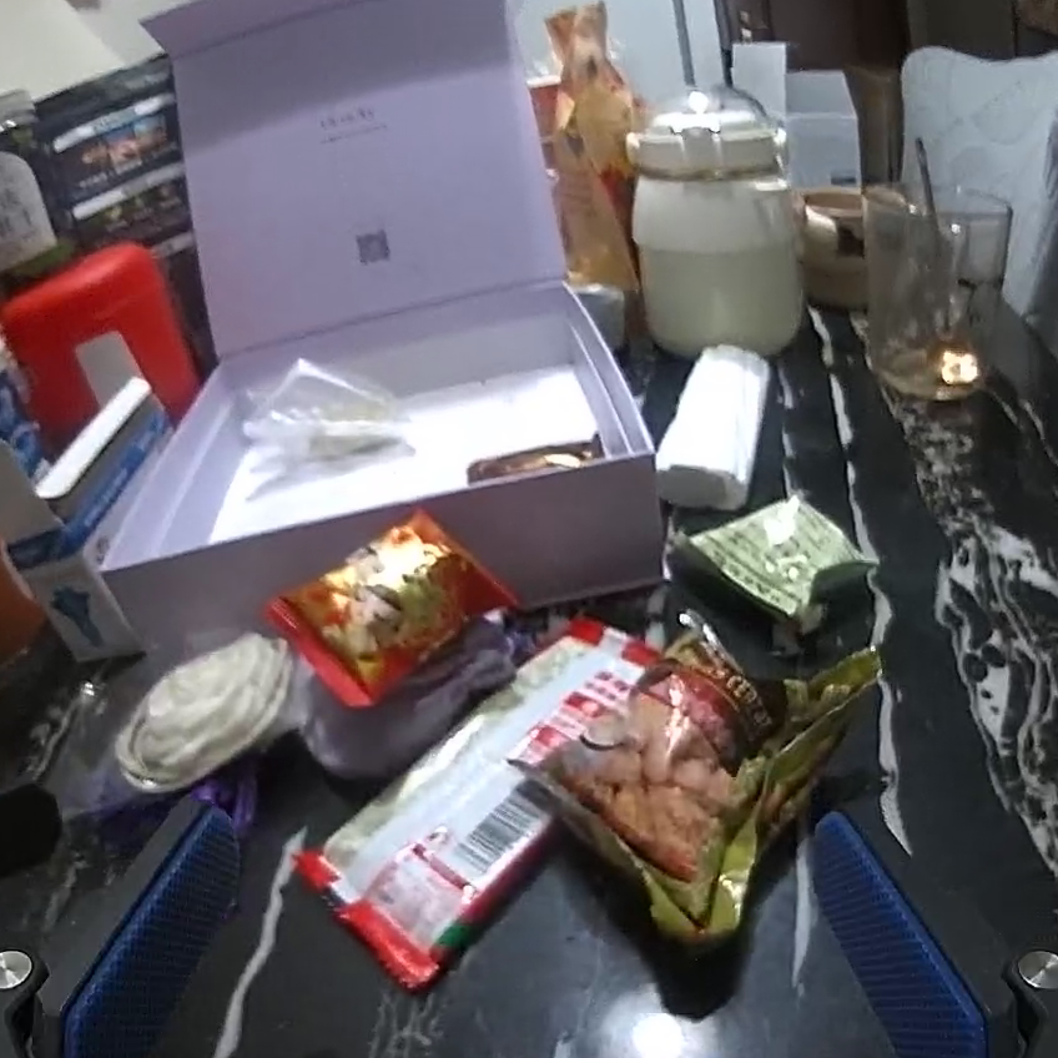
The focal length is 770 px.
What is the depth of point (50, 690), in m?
0.311
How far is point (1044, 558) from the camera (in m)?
0.269
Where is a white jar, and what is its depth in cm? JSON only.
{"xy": [718, 211], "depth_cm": 36.8}
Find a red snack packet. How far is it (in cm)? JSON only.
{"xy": [413, 588], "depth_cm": 23.1}
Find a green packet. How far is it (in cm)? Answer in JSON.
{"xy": [780, 554], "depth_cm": 27.1}
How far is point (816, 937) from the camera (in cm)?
17.8
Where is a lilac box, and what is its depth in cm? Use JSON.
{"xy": [357, 121], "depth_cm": 40.2}
